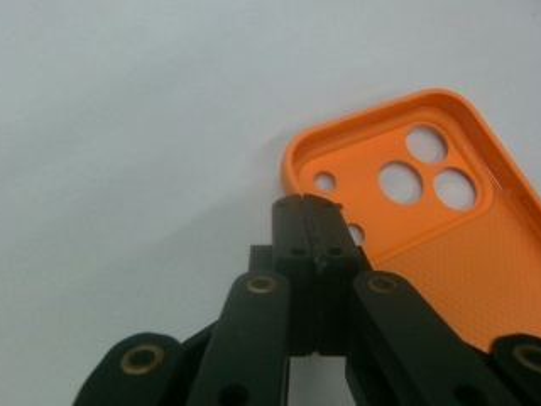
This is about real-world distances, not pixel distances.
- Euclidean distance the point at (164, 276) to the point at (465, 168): 115 millimeters
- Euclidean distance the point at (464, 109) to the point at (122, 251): 135 millimeters
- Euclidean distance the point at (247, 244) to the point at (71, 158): 67 millimeters
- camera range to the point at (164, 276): 111 millimeters
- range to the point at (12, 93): 132 millimeters
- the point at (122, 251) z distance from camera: 113 millimeters
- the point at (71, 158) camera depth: 124 millimeters
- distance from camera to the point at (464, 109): 143 millimeters
